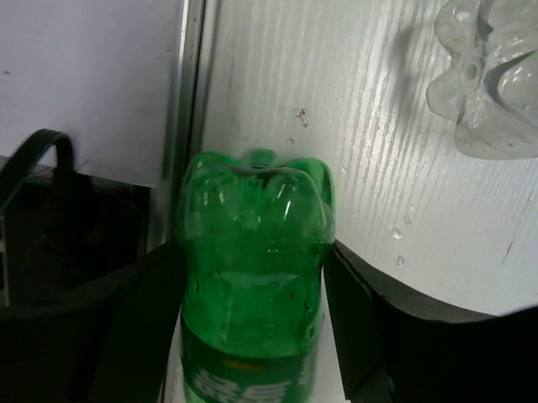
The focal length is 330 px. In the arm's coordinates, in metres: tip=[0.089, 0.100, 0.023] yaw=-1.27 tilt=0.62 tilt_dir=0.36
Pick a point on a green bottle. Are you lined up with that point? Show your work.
Green bottle: pixel (256, 216)
Going straight down, the gripper lands at: (255, 243)
Error right in the picture ≈ 0.003 m
Error up in the picture ≈ 0.022 m
Picture right, in the arm's axes = (cos(yaw), sin(yaw)) = (cos(-1.27), sin(-1.27)) = (0.296, -0.955)
Picture up, in the arm's axes = (-sin(yaw), cos(yaw)) = (0.955, 0.296)
Move = error right · picture right + error up · picture up = 0.003 · (0.296, -0.955) + 0.022 · (0.955, 0.296) = (0.022, 0.004) m
New position = tip + move = (0.089, 0.100) + (0.022, 0.004) = (0.111, 0.104) m
Length of the move = √(0.022² + 0.004²) = 0.022 m
Lined up (within 0.02 m)? 0.022 ≥ 0.02, so no
